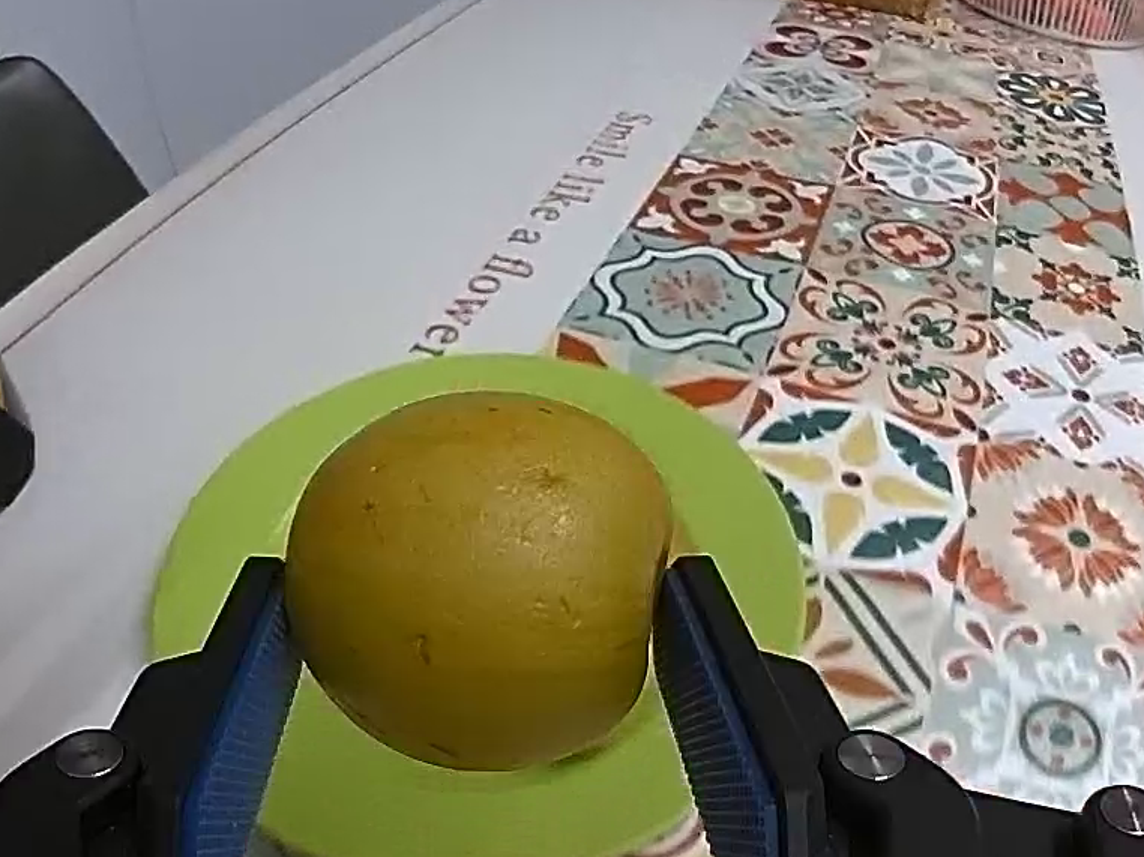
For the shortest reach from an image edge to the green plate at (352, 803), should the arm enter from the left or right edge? Left
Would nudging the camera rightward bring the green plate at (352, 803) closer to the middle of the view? No
